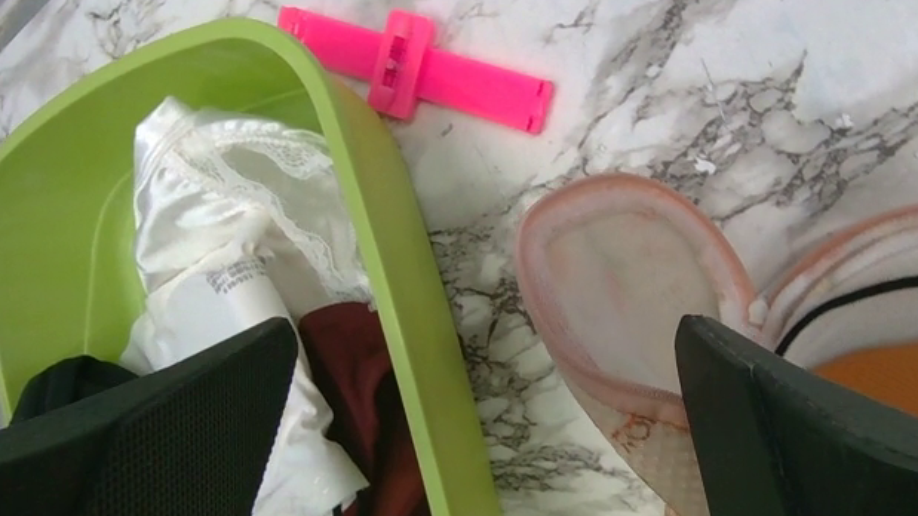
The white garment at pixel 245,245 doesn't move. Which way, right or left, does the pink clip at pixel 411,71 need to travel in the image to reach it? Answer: Left.
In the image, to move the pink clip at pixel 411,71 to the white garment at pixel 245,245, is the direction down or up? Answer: Down.
